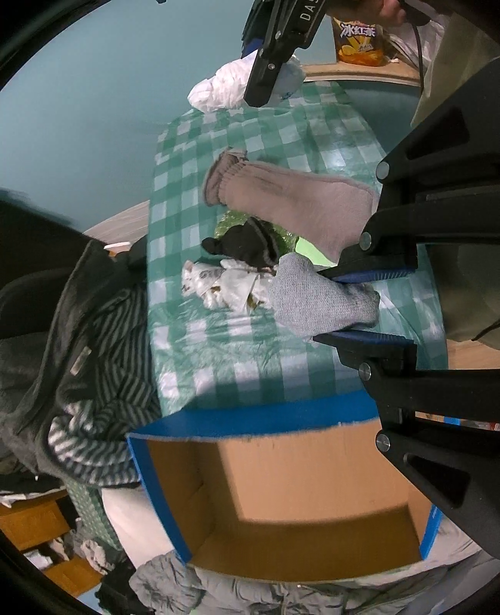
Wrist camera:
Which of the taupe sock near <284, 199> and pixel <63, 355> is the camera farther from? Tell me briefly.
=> The more distant is pixel <63, 355>.
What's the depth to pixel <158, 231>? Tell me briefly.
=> Approximately 34.3 cm.
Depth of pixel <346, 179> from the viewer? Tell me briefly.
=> It's 24.5 cm away.
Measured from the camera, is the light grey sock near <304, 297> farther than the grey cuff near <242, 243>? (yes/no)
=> No.
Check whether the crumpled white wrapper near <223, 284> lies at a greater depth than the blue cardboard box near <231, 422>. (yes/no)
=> Yes.
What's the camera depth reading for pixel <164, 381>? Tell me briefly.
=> 31.1 cm.
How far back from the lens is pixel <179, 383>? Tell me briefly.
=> Pixel <179, 383> sits about 30.4 cm away.
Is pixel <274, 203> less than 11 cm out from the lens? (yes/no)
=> No.
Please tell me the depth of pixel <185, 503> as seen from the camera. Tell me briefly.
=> About 22.2 cm from the camera.
